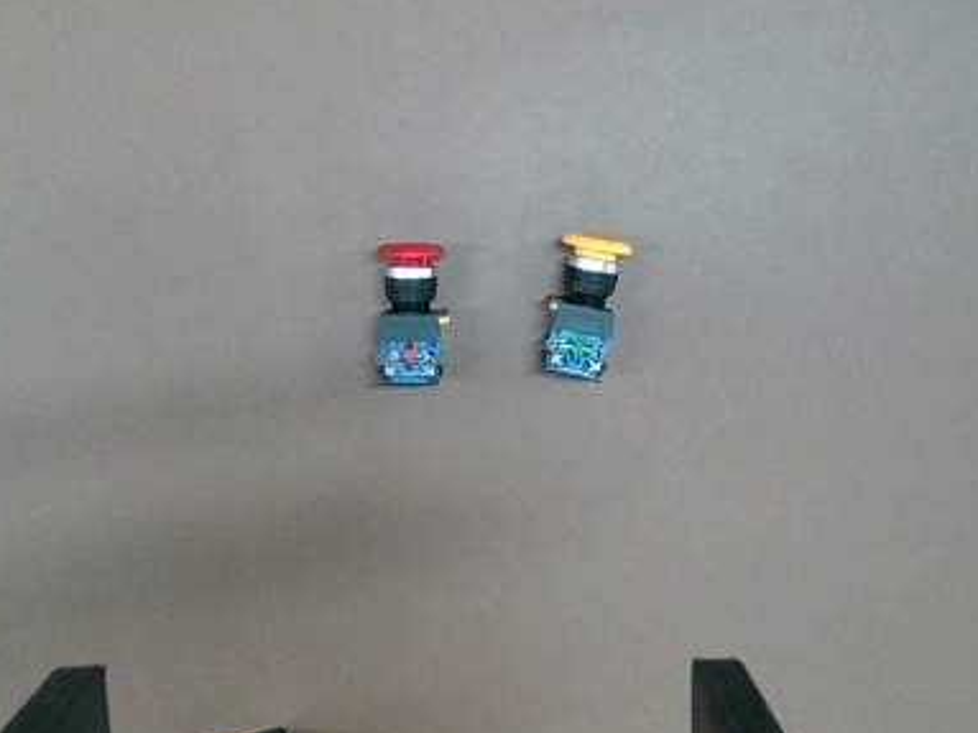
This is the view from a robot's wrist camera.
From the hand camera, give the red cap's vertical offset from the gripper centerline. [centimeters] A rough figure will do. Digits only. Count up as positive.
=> 5
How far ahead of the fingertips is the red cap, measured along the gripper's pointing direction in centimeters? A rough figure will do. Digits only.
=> 38
